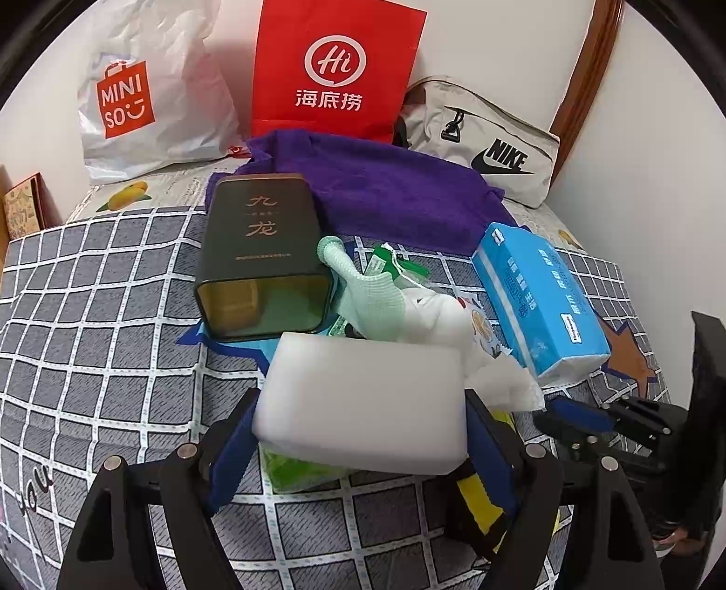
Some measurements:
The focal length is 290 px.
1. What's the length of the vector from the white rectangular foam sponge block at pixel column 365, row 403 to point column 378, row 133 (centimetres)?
42.7 cm
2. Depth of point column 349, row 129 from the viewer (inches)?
15.4 in
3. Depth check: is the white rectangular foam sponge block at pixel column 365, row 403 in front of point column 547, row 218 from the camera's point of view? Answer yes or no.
Yes
